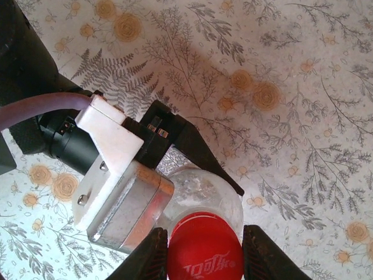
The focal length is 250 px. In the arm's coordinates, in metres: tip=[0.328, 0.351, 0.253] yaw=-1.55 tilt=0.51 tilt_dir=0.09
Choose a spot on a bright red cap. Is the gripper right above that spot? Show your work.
Bright red cap: pixel (206, 267)
Where the gripper would land: (205, 238)
Offset right in the picture ≈ 0.001 m
Offset up in the picture ≈ -0.008 m
Picture right, in the arm's axes = (cos(yaw), sin(yaw)) = (cos(-1.55), sin(-1.55)) = (0.021, -1.000)
Picture up, in the arm's axes = (-sin(yaw), cos(yaw)) = (1.000, 0.021)
Move = offset right · picture right + offset up · picture up = 0.001 · (0.021, -1.000) + (-0.008) · (1.000, 0.021) = (-0.008, -0.001) m
Goal = tip + move = (0.328, 0.351) + (-0.008, -0.001) = (0.320, 0.350) m
Length of the move = √((-0.008)² + (-0.001)²) = 0.008 m
Lined up (within 0.02 m)? 0.008 < 0.02, so yes
